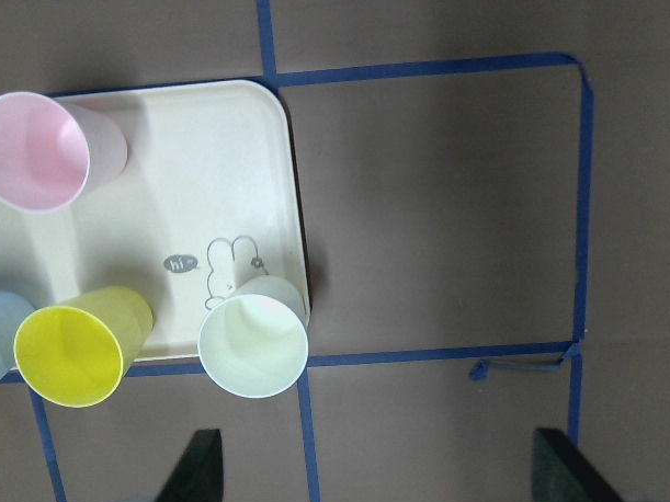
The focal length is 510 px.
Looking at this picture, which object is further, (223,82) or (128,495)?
(128,495)

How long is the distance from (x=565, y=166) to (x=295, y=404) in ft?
1.00

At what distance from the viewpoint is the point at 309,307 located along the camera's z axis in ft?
1.40

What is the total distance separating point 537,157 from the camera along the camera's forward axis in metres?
0.40

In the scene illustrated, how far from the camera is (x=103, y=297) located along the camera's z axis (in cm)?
39.3

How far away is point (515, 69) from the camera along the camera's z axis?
384 mm

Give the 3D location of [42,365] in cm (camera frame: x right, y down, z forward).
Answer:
(-21.6, 8.4, 37.6)

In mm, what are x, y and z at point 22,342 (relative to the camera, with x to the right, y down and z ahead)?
(-220, 65, 360)

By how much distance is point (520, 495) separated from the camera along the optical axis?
47.5cm

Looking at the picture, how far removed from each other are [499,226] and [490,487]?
0.820 feet

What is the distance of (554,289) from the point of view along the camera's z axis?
425mm

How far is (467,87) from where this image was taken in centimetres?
38.9

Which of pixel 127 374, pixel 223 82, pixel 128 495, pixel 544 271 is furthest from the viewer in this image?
pixel 128 495

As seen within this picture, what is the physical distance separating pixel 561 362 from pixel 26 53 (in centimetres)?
50.3

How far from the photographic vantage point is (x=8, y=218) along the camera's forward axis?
0.42 m

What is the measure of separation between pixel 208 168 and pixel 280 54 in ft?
0.34

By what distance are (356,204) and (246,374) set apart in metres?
0.16

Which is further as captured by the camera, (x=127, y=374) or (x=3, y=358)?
(x=127, y=374)

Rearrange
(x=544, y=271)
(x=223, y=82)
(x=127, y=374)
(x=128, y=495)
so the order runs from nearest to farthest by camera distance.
(x=223, y=82) < (x=544, y=271) < (x=127, y=374) < (x=128, y=495)

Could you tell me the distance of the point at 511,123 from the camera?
1.292 ft

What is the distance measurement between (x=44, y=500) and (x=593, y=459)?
0.52 m

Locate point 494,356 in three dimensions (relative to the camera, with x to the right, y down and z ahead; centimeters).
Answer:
(13.9, 9.3, 44.1)
